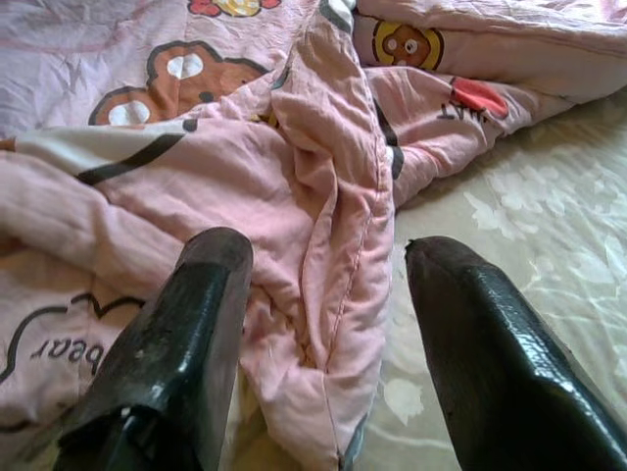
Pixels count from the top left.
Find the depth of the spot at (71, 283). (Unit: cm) around 24.4 cm
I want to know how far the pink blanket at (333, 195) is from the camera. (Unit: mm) around 284 mm
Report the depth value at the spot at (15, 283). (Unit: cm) around 23.8 cm
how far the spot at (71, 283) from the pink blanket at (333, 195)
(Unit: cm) around 18.2 cm
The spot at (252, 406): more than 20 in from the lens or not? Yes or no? no
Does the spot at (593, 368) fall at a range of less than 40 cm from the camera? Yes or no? yes
